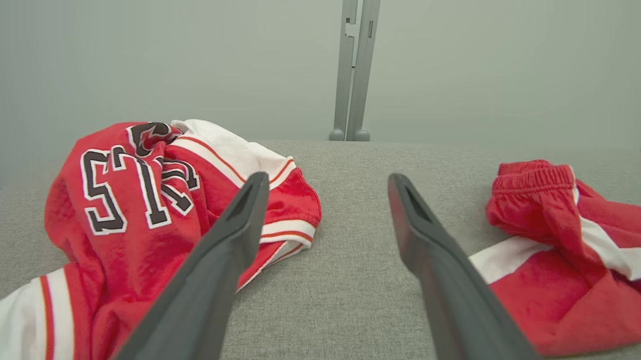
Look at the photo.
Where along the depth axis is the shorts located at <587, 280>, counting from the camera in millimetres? 203 mm
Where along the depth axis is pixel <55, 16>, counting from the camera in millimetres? 567 mm
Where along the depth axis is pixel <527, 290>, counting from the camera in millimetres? 215 mm
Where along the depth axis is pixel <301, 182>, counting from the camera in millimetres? 273 mm
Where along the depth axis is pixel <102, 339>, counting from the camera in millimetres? 160 mm
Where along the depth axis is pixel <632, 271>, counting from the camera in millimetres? 195 mm
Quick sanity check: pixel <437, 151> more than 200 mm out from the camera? yep
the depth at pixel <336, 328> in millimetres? 203 mm
